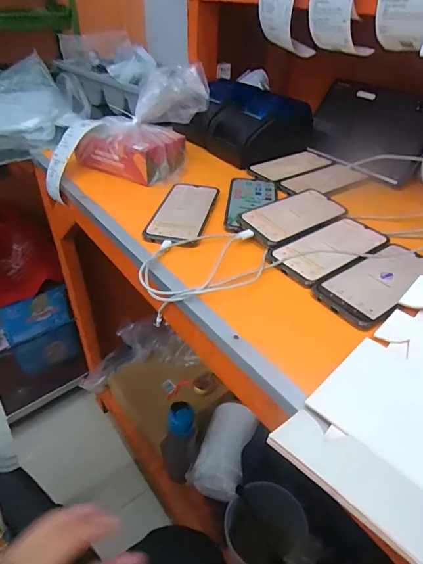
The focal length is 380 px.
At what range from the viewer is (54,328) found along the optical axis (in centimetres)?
138.1

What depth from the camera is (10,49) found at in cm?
105.9

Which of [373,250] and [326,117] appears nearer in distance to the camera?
[373,250]

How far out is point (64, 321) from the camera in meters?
1.385

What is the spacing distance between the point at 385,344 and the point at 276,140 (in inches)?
20.04

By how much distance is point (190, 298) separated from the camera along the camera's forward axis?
42.3 cm

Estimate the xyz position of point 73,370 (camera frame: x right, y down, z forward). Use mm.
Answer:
(-543, 349, 1489)

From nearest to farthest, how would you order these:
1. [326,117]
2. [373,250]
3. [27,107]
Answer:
1. [373,250]
2. [326,117]
3. [27,107]

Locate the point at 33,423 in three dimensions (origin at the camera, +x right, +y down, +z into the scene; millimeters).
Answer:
(-552, 436, 1167)

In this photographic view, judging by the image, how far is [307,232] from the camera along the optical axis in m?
0.525

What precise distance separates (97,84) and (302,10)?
0.588 metres

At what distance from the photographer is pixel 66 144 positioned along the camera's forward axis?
0.667m

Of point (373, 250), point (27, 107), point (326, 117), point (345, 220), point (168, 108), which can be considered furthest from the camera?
point (27, 107)

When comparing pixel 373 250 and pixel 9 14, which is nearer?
pixel 373 250

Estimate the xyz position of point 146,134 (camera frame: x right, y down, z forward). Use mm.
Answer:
(-111, -254, 649)

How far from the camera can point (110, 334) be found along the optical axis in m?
1.095

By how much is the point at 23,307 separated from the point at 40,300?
59 mm

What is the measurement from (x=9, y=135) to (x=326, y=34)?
0.633 meters

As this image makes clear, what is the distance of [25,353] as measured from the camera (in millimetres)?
1363

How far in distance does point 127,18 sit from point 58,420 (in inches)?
54.93

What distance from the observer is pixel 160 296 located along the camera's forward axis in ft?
1.414

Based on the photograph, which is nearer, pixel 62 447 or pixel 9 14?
pixel 9 14

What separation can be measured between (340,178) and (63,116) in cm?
67.2
